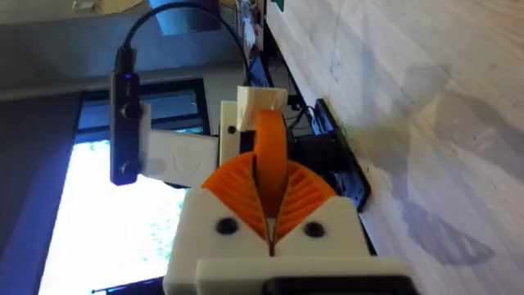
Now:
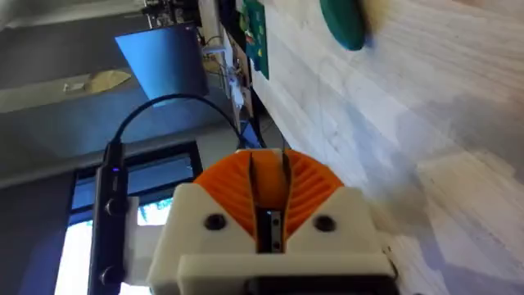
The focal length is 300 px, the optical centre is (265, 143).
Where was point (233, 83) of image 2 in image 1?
[247, 19]
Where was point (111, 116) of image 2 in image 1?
[120, 41]
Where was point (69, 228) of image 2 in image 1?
[75, 147]
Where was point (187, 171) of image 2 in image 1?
[192, 107]
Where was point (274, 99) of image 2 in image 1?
[286, 32]
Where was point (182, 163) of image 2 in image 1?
[187, 99]
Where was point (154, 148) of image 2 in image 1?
[160, 80]
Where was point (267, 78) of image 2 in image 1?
[281, 9]
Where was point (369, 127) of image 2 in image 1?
[368, 55]
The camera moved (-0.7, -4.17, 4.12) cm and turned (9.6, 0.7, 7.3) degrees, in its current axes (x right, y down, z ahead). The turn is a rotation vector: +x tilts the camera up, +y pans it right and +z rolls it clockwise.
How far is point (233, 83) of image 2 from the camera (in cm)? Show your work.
Match in image 1: (247, 19)
Lens distortion: small
With the camera's turn undone = (247, 19) rotated by (-9.6, -0.7, -7.3) degrees = (233, 78)
Parallax in y = 78 - 83 = -5 px, too small to triangulate
Depth ~ 175.1 cm
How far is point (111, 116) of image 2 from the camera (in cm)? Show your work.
Match in image 1: (120, 41)
Lens distortion: small
With the camera's turn undone = (120, 41) rotated by (-9.6, -0.7, -7.3) degrees = (112, 113)
Parallax in y = 113 - 116 = -3 px, too small to triangulate
Depth ~ 312.3 cm
